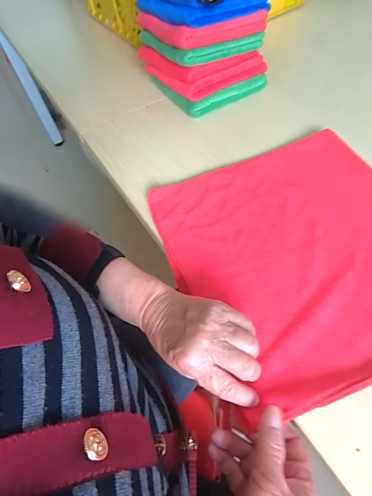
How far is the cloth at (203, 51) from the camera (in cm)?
53.5
